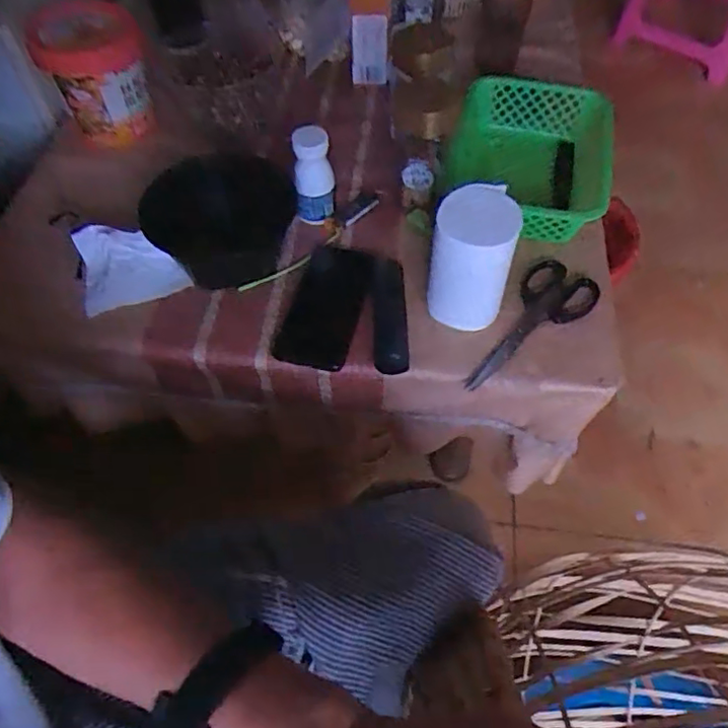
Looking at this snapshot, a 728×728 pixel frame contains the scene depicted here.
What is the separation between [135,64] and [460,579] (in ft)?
2.31

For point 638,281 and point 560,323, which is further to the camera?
point 638,281

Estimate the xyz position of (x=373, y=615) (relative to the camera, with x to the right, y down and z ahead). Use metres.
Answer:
(0.007, 0.191, 0.458)

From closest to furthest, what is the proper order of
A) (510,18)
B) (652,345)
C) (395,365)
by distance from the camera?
(395,365) < (510,18) < (652,345)

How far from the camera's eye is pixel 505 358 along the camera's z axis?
2.030 ft

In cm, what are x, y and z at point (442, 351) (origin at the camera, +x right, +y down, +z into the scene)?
(8.1, -1.3, 62.5)

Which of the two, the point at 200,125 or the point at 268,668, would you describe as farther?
the point at 200,125

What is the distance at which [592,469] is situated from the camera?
103.5 centimetres

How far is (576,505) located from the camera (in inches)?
40.22

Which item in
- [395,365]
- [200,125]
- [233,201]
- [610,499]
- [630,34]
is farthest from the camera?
[630,34]

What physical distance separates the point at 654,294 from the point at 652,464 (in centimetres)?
32.0

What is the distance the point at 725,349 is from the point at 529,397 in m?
0.69

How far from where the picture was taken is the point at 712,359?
3.633 feet

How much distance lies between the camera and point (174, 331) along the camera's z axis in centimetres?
62.9

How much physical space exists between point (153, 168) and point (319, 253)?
0.23m

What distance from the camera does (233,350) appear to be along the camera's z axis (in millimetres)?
626

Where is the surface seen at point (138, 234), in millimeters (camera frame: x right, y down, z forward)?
(-248, -142, 664)

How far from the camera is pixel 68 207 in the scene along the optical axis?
0.74 meters

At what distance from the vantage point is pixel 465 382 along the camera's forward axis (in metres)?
0.61

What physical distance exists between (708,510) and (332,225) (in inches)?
31.53

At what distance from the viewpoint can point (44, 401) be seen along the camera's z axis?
0.76 metres

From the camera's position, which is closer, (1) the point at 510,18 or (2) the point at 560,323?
(2) the point at 560,323

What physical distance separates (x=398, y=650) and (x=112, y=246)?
1.708 feet
